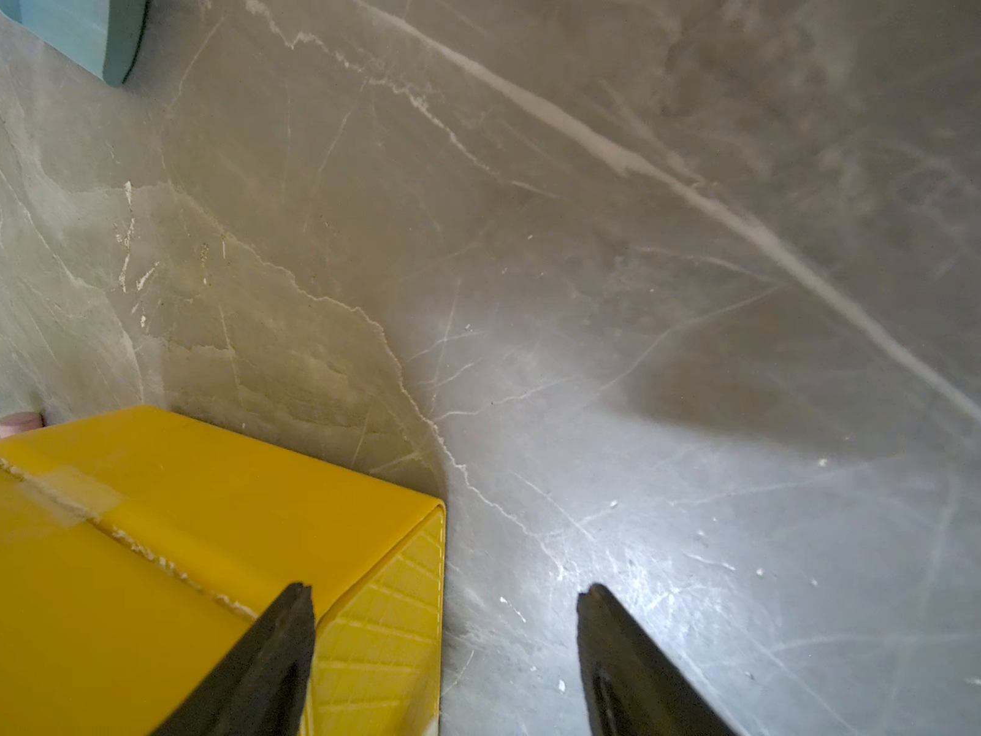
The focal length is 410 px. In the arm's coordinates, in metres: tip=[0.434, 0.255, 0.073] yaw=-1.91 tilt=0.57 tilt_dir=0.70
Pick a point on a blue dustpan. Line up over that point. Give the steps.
Blue dustpan: at (92, 29)
Going straight down, the gripper lands at: (524, 491)
Error right in the picture ≈ -0.235 m
Error up in the picture ≈ 0.190 m
Picture right, in the arm's axes = (cos(yaw), sin(yaw)) = (cos(-1.91), sin(-1.91)) = (-0.333, -0.943)
Picture up, in the arm's axes = (-sin(yaw), cos(yaw)) = (0.943, -0.333)
Move = error right × picture right + error up × picture up = -0.235 × (-0.333, -0.943) + 0.190 × (0.943, -0.333) = (0.257, 0.158) m
New position = tip + move = (0.434, 0.255) + (0.257, 0.158) = (0.691, 0.413) m
Length of the move = √(0.257² + 0.158²) = 0.302 m
Lined up before the move (within 0.02 m)? 0.302 ≥ 0.02, so no
